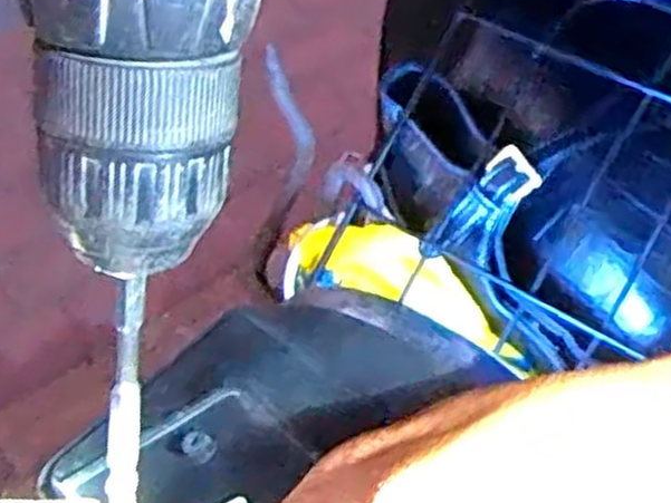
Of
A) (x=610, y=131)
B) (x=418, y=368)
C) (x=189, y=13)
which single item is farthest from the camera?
(x=610, y=131)

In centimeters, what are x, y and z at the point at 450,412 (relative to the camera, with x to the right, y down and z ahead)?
(2.2, 3.1, 17.2)

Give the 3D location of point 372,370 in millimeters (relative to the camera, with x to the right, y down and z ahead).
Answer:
(11, 37, 275)

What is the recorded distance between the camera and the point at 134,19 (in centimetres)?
14.8

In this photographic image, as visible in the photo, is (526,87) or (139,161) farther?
(526,87)

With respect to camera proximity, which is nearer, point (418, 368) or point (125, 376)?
point (125, 376)

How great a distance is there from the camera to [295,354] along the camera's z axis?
0.278m

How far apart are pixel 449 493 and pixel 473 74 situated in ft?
1.132

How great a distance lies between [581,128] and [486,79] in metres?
0.055

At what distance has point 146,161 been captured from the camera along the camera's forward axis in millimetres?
162

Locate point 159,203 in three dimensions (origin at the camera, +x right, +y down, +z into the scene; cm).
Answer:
(-3.4, -0.9, 16.7)

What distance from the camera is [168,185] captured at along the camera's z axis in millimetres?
166

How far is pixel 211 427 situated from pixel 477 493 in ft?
0.372

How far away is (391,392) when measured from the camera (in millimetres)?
270

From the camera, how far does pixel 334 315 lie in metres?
0.291

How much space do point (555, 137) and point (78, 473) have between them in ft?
0.994

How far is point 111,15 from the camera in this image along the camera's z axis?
0.483 ft

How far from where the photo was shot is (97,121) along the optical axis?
6.20 inches

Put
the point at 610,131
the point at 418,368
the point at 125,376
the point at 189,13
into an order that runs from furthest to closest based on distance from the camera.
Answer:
1. the point at 610,131
2. the point at 418,368
3. the point at 125,376
4. the point at 189,13

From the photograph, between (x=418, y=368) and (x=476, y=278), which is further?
(x=476, y=278)

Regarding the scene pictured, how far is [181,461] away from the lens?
0.802 feet

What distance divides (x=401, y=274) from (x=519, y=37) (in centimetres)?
13.9

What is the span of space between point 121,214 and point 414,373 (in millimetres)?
136
